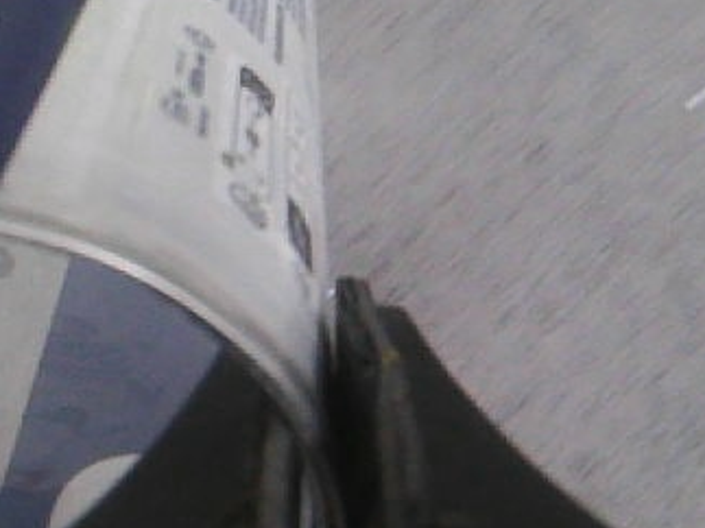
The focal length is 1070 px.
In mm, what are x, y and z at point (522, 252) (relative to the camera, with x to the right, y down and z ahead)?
(52, -4, 332)

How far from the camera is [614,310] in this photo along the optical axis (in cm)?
33.4

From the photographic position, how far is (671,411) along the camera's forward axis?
33.2 centimetres

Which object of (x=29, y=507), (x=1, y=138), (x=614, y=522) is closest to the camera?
(x=1, y=138)

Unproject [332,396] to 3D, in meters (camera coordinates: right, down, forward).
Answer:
(-0.002, 0.013, 0.111)

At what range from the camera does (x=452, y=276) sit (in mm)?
325

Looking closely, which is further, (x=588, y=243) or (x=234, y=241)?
(x=588, y=243)

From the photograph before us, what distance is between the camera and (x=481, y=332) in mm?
324

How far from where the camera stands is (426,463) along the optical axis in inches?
3.39

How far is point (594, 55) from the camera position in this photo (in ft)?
1.15

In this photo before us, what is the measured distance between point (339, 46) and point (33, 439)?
0.21 m

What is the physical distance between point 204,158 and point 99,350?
0.143ft

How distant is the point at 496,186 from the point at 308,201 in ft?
0.69

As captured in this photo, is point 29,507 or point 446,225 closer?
point 29,507

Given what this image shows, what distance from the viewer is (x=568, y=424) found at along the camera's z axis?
0.32 meters

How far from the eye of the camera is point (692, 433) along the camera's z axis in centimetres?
33.2

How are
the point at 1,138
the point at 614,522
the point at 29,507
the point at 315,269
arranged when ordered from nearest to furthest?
1. the point at 1,138
2. the point at 315,269
3. the point at 29,507
4. the point at 614,522

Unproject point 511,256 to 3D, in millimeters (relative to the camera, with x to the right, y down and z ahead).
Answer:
(49, -3, 330)

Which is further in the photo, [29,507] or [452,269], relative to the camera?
[452,269]

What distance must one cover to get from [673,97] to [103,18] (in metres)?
0.27

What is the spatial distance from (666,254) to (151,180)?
0.26 metres

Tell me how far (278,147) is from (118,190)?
3.0 centimetres

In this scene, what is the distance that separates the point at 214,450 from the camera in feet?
0.29
